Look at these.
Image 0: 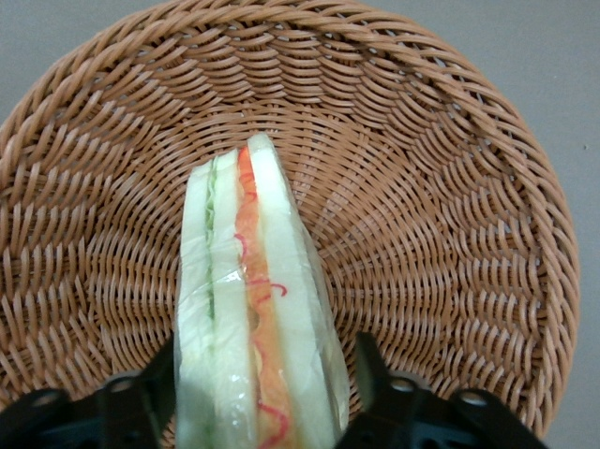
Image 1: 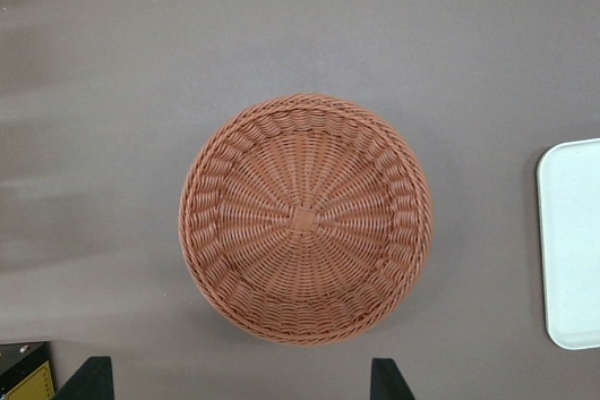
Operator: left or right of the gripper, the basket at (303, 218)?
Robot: right
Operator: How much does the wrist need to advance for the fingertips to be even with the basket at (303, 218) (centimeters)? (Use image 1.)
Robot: 38.7 centimetres in the pointing direction.
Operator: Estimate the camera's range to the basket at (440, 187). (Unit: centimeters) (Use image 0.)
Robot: About 19.7 centimetres.
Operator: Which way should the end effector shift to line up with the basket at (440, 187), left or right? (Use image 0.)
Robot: Right for the basket at (440, 187).
